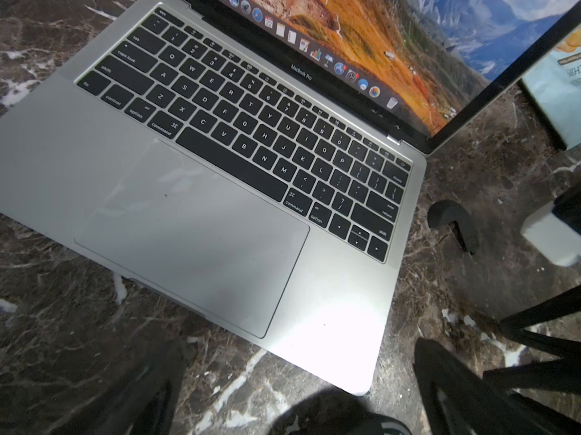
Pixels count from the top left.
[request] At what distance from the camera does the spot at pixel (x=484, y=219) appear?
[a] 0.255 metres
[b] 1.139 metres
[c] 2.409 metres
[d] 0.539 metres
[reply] a
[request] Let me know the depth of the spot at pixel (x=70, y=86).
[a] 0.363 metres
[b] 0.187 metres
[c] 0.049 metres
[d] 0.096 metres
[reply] b
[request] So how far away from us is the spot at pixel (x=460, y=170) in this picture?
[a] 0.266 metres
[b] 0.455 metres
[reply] a
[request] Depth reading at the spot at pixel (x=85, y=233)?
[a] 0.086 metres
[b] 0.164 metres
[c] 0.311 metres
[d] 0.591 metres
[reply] b
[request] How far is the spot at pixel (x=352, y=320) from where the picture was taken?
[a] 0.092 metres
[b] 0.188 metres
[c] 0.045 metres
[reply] b
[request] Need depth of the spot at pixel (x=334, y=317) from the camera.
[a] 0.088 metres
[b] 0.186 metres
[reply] b
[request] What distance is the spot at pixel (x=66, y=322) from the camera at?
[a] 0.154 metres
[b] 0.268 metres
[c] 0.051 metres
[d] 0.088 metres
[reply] a
